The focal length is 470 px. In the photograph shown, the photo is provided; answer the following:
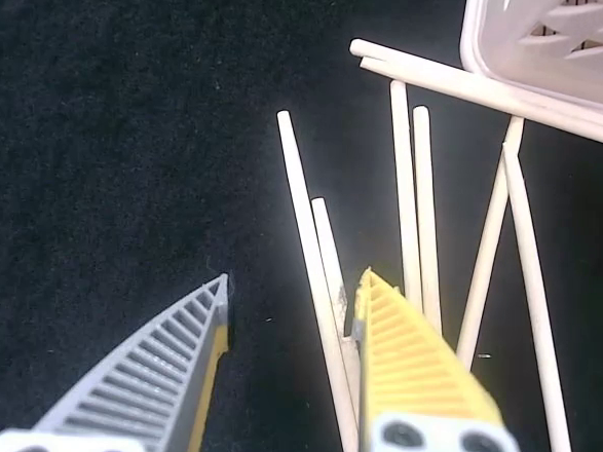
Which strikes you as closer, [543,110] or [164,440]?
[164,440]

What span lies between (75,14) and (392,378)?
0.590ft

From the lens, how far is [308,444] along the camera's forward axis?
154 mm

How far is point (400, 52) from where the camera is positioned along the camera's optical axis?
0.622 ft

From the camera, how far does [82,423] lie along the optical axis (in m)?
0.078

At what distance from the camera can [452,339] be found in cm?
16.7

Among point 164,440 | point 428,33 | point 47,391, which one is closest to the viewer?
point 164,440

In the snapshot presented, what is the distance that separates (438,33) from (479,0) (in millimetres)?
21

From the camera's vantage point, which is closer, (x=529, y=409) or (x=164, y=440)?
(x=164, y=440)

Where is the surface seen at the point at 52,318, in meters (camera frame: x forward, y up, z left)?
(0.155, -0.031, 0.084)

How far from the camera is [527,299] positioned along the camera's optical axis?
0.172 m

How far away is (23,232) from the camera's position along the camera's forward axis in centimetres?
16.0

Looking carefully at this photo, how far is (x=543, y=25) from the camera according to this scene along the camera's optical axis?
0.523 feet

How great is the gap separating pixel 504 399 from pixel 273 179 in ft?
0.363

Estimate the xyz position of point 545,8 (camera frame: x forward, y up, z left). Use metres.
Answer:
(0.150, 0.068, -0.077)

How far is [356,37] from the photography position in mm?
191

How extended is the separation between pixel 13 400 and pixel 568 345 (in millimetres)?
189

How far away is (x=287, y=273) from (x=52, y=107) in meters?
0.108

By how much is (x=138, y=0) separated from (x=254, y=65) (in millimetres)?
55

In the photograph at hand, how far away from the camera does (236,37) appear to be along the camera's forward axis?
18.6 cm

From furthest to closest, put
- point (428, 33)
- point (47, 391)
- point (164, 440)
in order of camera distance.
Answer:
point (428, 33) > point (47, 391) > point (164, 440)

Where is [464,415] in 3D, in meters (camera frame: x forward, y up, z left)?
(0.083, -0.033, -0.028)

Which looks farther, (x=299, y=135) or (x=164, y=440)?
(x=299, y=135)
